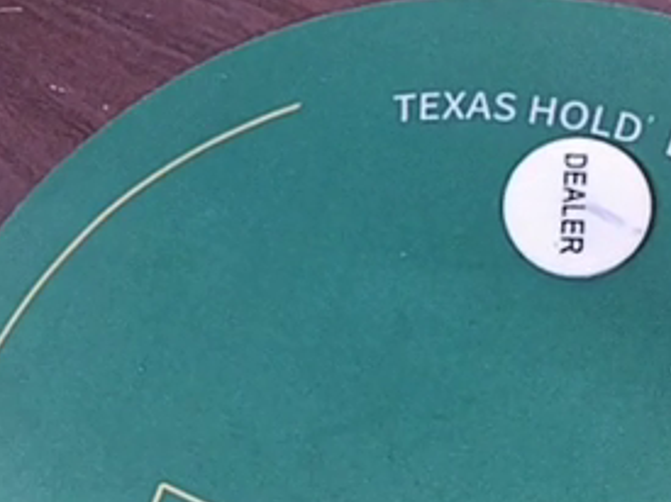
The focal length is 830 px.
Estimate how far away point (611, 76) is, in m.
0.28
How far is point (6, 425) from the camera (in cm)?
28.1
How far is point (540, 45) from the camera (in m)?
0.28
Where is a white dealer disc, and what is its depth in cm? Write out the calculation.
Position in the image: (577, 196)
Endpoints: (503, 207), (652, 207)
Size in the image = 652 - 503 = 149 px
Physical size ≈ 4.8 cm
Depth = focal length · physical size / size in the image = 830 · 4.8 / 149 = 26.7 cm
